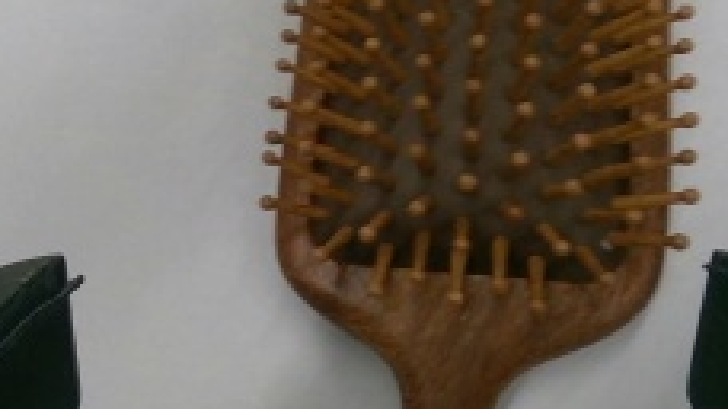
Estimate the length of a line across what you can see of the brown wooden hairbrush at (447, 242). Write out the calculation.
Real size ~ 8.3 cm
Edges: (279, 242), (684, 242)
Apparent size = 684 - 279 = 405 px
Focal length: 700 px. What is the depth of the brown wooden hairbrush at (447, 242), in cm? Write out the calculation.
Distance = focal length * real size / apparent size = 700 * 8.3 / 405 = 14.3 cm
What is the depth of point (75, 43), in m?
0.194
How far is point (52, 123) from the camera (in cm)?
18.9
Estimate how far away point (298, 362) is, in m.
0.162
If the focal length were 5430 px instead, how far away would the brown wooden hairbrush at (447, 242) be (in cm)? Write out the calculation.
Distance = focal length * real size / apparent size = 5430 * 8.3 / 405 = 111.3 cm
